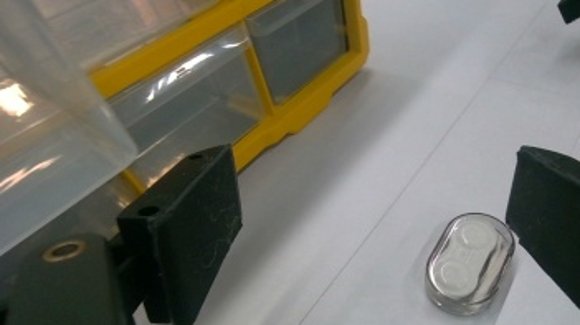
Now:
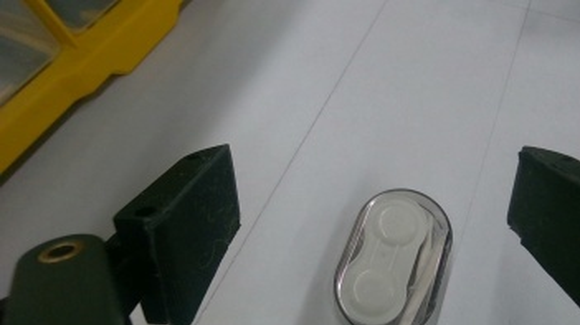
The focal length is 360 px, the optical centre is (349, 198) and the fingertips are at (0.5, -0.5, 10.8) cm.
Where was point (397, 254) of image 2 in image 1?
[473, 254]
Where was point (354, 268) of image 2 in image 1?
[442, 259]
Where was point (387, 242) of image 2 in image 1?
[466, 246]
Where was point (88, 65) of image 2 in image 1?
[277, 126]
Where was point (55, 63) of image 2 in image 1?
[261, 125]
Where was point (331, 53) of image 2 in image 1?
[433, 127]
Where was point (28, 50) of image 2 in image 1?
[251, 117]
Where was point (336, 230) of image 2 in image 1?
[429, 238]
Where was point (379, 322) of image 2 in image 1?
[457, 296]
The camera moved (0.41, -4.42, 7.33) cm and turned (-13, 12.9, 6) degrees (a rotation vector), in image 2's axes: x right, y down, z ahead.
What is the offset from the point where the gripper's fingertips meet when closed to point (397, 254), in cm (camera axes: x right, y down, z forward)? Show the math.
In image 1: (473, 254)
Lens distortion: small
Corrected for the turn = (473, 254) rotated by (13, -12.9, -6) degrees = (388, 162)
Parallax in y = 162 - 254 = -92 px
Pixels from centre = 162 - 198 = -36 px
Depth = (focal length * move down - pixels from centre * move ahead) / parallax = (360 * (-4.42) - (-36) * 7.33) / (-92) = (-1591.2 - (-263.88)) / (-92) = -1327.32 / (-92) = 14.4 cm
Right of the camera = (x - centre x) * depth / focal length = (397 - 349) * 14.4 / 360 = 1.9 cm
Down from the camera = (y - centre y) * depth / focal length = (254 - 198) * 14.4 / 360 = 2.2 cm
Offset = (right, down, depth) - fingertips = (1.9, 2.2, 14.4) - (0.5, -0.5, 10.8) = (1.4, 2.7, 3.6) cm
Is that point where the fingertips would close? no
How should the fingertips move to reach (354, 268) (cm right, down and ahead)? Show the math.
In image 1: (442, 259)
Lens distortion: small
Corrected for the turn = (442, 259) rotated by (13, -12.9, -6) degrees = (360, 170)
Parallax in y = 170 - 268 = -98 px
Pixels from centre = 170 - 198 = -28 px
Depth = (focal length * move down - pixels from centre * move ahead) / parallax = (360 * (-4.42) - (-28) * 7.33) / (-98) = (-1591.2 - (-205.24)) / (-98) = -1385.96 / (-98) = 14.1 cm
Right of the camera = (x - centre x) * depth / focal length = (354 - 349) * 14.1 / 360 = 0.2 cm
Down from the camera = (y - centre y) * depth / focal length = (268 - 198) * 14.1 / 360 = 2.7 cm
Offset = (right, down, depth) - fingertips = (0.2, 2.7, 14.1) - (0.5, -0.5, 10.8) = (-0.3, 3.2, 3.3) cm
Is that point where the fingertips would close? no
